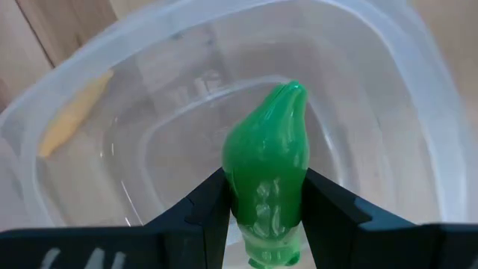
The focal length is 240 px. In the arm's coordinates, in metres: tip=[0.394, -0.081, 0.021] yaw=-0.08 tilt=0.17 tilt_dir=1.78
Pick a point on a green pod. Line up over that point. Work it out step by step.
Green pod: at (267, 179)
Going straight down, the gripper lands at: (266, 177)
Gap right in the image ≈ -0.002 m
Gap up in the image ≈ 0.008 m
Image right, in the arm's axes = (cos(yaw), sin(yaw)) = (cos(-0.08), sin(-0.08)) = (0.997, -0.080)
Image up, in the arm's axes = (-sin(yaw), cos(yaw)) = (0.080, 0.997)
Move = gap right × image right + gap up × image up = -0.002 × (0.997, -0.080) + 0.008 × (0.080, 0.997) = (-0.001, 0.008) m
Goal = tip + move = (0.394, -0.081) + (-0.001, 0.008) = (0.393, -0.073) m
Length of the move = √((-0.001)² + 0.008²) = 0.008 m
Lined up before moving (within 0.02 m)? 0.008 < 0.02, so yes
